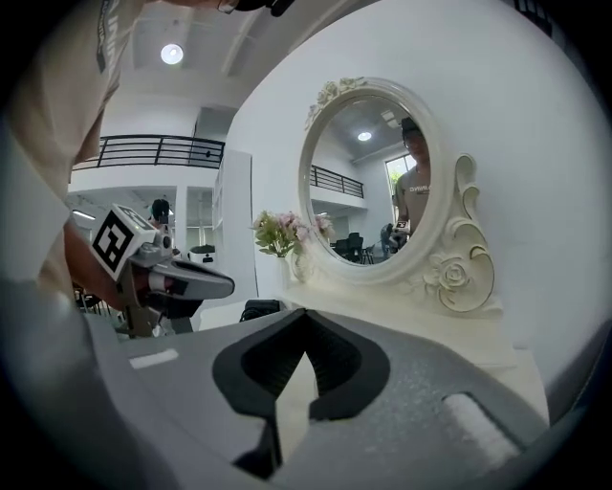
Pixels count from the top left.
Input: What's the camera depth reading for the spot at (272, 151)?
[A] 48.5 cm
[B] 83.8 cm
Output: [B] 83.8 cm
Input: Could you work out the distance between the spot at (392, 273) and the spot at (204, 133)?
[A] 302.5 cm
[B] 464.9 cm
Output: [B] 464.9 cm
Input: Check whether the spot at (362, 146) lies at a greater depth than the spot at (213, 260).
[A] No
[B] Yes
Output: [A] No
